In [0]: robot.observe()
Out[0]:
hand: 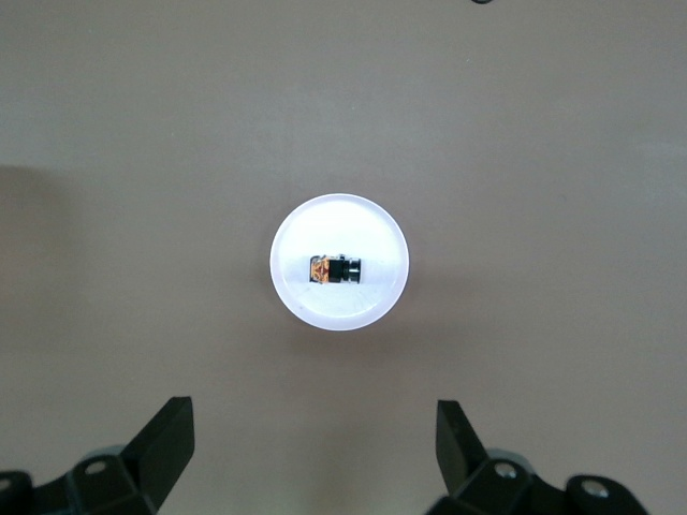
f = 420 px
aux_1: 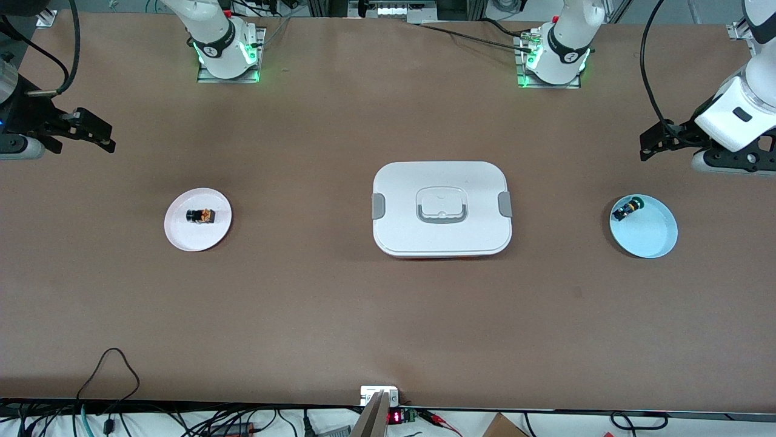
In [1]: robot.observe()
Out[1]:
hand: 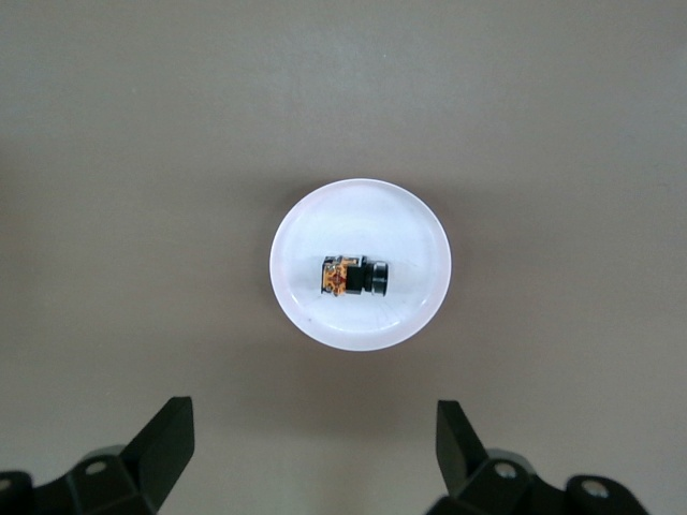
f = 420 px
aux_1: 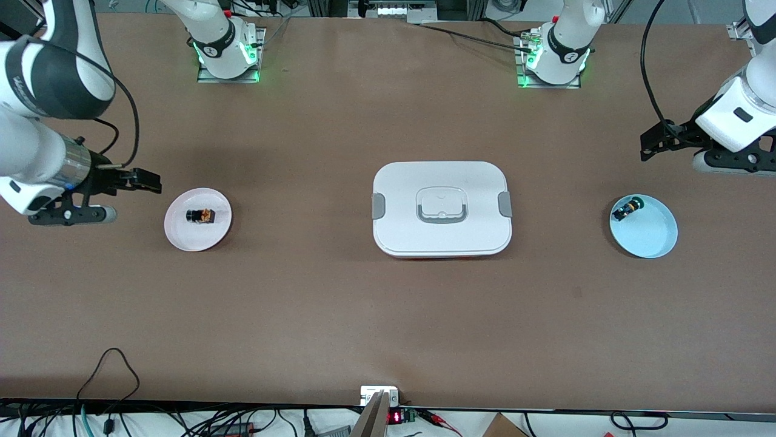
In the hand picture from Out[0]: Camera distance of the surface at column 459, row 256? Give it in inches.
22.4 inches

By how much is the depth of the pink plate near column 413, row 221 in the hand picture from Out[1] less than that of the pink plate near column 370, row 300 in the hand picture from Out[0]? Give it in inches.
6.1 inches

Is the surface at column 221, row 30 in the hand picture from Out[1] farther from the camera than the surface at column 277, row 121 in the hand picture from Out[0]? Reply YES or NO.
NO

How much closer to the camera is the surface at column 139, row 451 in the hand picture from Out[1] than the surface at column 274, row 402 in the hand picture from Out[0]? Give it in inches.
18.9 inches

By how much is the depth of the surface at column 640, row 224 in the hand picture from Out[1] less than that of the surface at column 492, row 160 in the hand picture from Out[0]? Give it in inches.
5.3 inches

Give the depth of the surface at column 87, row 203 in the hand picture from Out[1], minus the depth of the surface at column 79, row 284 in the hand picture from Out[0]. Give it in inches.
-5.7 inches

